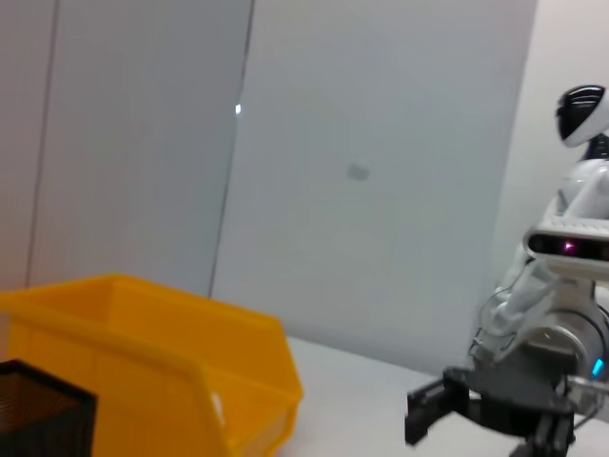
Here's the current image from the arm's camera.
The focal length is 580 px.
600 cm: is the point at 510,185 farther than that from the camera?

no

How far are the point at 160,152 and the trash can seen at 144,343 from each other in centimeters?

34.4 cm

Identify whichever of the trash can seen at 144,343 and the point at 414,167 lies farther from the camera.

That's the point at 414,167.

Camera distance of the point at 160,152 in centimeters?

About 70.1 cm.

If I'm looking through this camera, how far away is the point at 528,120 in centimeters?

I'd estimate 239.7 cm.

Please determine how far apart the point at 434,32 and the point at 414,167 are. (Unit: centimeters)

I get 18.7 cm.

